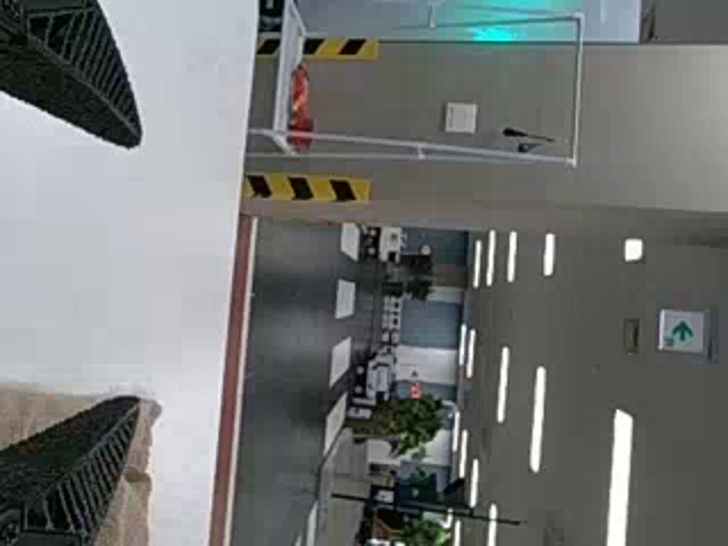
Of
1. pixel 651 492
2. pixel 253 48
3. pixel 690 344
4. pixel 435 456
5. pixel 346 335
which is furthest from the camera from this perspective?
pixel 435 456

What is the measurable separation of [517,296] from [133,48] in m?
8.28

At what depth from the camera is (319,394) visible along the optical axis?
19.746ft

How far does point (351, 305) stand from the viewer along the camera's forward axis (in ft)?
27.27

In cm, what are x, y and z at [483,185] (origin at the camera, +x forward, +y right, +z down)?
(206.8, 49.1, -36.4)

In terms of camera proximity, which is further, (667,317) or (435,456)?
(435,456)

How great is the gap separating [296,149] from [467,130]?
72.5cm

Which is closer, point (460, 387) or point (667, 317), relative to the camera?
point (667, 317)

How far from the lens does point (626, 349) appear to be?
3.86m

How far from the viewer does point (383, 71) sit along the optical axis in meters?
2.15

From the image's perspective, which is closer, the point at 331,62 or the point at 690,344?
the point at 331,62

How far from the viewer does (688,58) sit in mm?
2018

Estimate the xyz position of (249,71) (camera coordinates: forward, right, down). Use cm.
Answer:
(57.6, -13.7, -24.0)

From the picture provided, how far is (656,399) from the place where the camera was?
11.201 ft

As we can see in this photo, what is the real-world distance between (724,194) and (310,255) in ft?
11.48

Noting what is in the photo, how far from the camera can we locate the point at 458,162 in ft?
6.85

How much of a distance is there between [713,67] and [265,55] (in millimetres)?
1845

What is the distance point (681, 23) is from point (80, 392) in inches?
174.92

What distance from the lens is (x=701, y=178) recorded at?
6.492ft

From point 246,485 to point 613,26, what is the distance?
10.942 feet

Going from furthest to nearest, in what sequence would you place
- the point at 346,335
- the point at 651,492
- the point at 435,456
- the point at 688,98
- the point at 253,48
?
the point at 435,456 → the point at 346,335 → the point at 651,492 → the point at 688,98 → the point at 253,48

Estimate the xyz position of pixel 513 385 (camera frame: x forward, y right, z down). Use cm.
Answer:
(799.6, 236.3, 179.7)

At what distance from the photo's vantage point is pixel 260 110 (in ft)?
7.16
